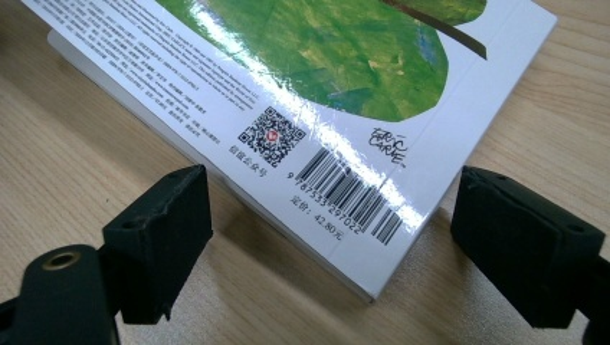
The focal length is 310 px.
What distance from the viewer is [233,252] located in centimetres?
10.3

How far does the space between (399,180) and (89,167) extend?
116 mm

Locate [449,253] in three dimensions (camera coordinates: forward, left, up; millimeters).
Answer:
(99, -46, -26)

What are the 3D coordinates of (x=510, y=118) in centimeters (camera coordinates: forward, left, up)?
(12.0, -7.9, 2.1)

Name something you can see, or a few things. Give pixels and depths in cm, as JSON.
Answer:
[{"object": "barcode", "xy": [346, 197], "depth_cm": 9.4}]

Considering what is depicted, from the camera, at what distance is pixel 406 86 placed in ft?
0.35

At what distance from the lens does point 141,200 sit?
0.07 metres

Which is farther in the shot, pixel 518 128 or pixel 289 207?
pixel 518 128

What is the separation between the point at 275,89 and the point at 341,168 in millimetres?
35

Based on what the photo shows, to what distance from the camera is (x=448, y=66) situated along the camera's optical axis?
110 mm

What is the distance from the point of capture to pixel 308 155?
0.324 feet

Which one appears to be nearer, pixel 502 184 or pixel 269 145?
pixel 502 184

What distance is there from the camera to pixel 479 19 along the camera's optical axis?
0.12 meters

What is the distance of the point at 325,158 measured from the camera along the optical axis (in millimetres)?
98

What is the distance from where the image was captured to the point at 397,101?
0.10 metres

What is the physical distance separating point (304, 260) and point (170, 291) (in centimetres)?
4.3

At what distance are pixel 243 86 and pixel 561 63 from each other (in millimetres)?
131

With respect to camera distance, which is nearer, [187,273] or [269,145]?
[187,273]
